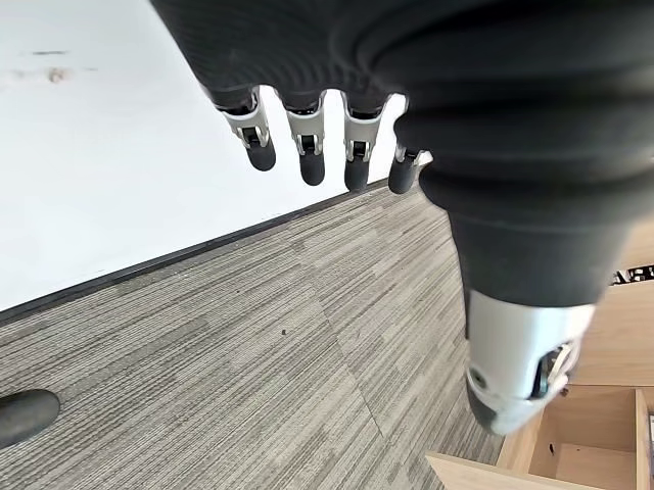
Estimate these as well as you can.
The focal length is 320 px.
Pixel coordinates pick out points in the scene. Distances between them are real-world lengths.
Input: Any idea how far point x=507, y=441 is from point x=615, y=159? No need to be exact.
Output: 1642 millimetres
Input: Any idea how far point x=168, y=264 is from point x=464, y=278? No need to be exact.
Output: 648 millimetres
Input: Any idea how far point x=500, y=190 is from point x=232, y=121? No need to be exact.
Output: 106 millimetres
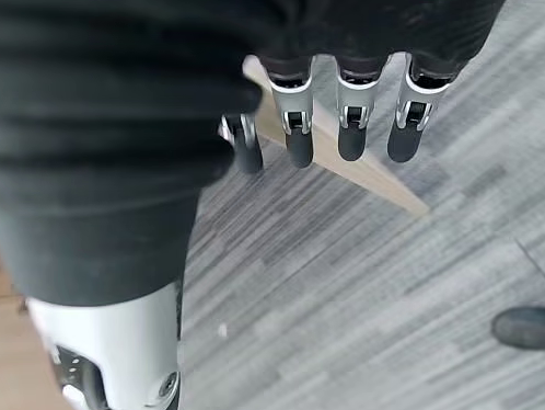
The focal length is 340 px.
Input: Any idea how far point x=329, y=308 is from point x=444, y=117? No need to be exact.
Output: 395 millimetres
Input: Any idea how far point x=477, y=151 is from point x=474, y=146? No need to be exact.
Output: 10 millimetres
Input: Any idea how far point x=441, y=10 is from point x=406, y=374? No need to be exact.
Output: 646 millimetres
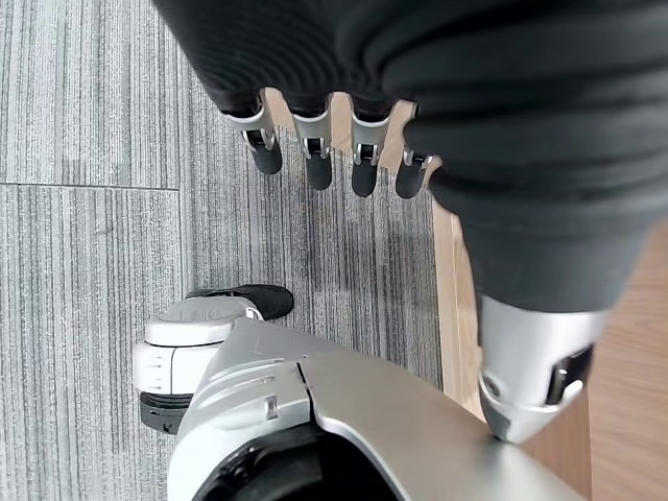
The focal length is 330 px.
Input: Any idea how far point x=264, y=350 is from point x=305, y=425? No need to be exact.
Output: 77 millimetres
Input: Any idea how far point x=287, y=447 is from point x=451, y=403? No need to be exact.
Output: 59 millimetres
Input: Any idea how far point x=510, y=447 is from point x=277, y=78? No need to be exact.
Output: 115 millimetres
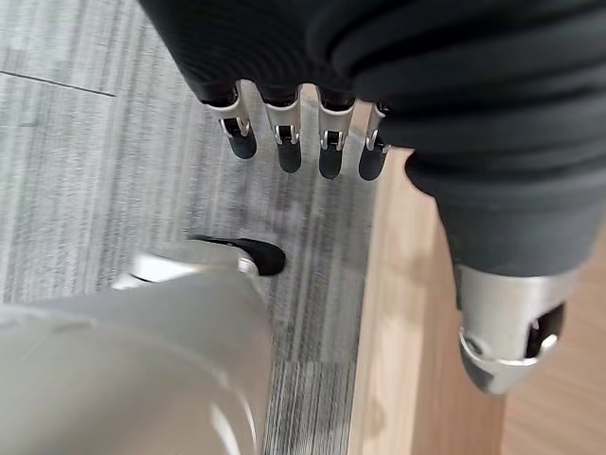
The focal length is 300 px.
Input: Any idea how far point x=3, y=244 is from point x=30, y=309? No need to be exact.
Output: 512 millimetres
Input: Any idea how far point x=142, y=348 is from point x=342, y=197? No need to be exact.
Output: 545 millimetres
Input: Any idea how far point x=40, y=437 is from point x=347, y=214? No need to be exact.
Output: 592 millimetres
